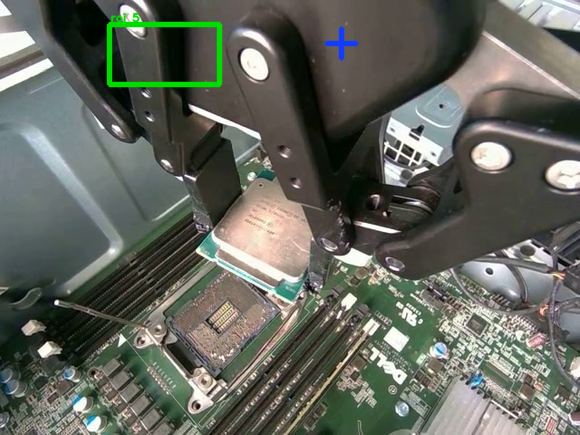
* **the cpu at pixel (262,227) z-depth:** 14.9 centimeters
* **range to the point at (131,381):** 21.7 centimeters
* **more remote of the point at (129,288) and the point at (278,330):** the point at (129,288)
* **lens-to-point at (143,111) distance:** 9.2 centimeters
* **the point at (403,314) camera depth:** 24.6 centimeters
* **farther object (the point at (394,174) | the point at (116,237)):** the point at (394,174)
